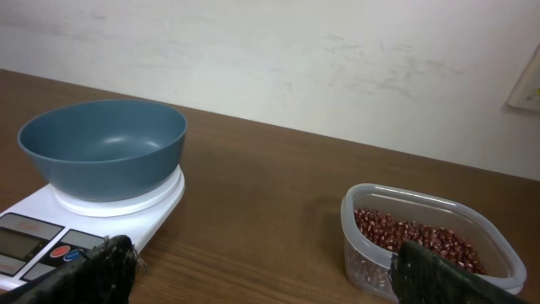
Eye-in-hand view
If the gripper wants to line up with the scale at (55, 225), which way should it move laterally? Left.
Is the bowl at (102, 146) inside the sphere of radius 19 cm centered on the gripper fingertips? No.
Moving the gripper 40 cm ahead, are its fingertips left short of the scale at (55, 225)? No.
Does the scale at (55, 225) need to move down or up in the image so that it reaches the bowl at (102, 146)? Up.
